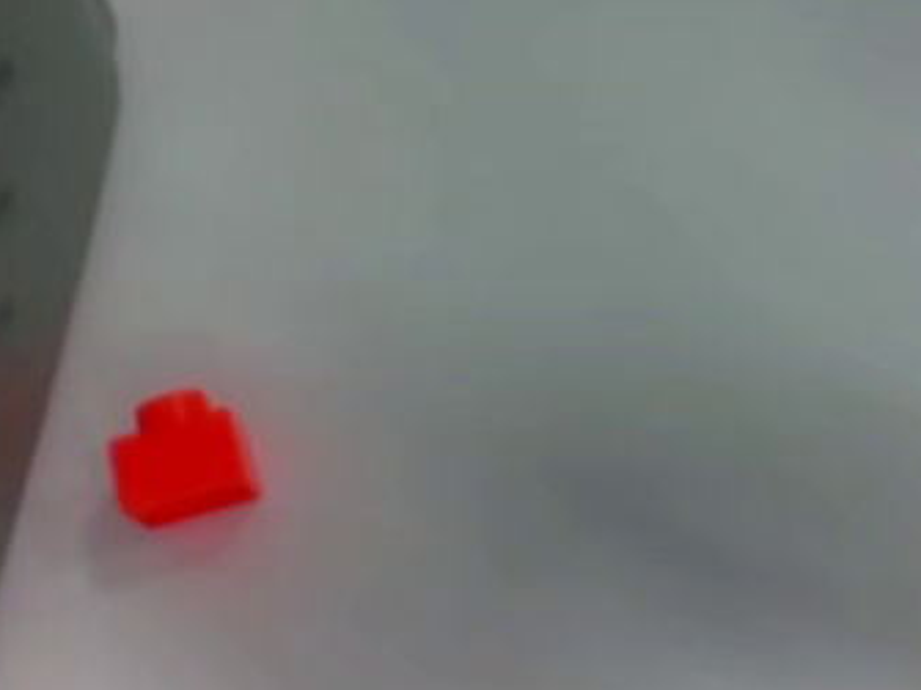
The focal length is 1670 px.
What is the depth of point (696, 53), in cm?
23.3
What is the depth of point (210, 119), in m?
0.23
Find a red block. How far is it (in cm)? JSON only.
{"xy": [182, 454], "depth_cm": 20.5}
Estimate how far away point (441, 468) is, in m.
0.22
